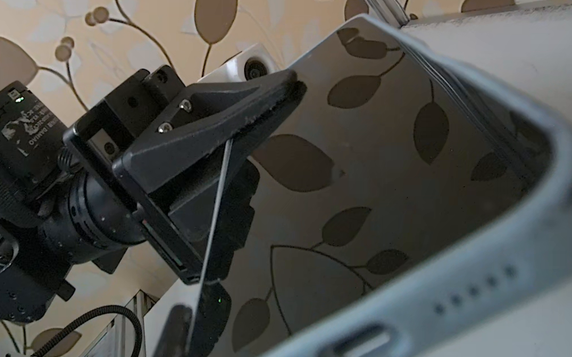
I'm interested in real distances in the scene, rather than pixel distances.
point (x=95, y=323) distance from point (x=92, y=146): 677 mm
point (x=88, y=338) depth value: 730 mm
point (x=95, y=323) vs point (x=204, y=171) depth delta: 553 mm
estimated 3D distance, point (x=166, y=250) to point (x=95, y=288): 637 mm
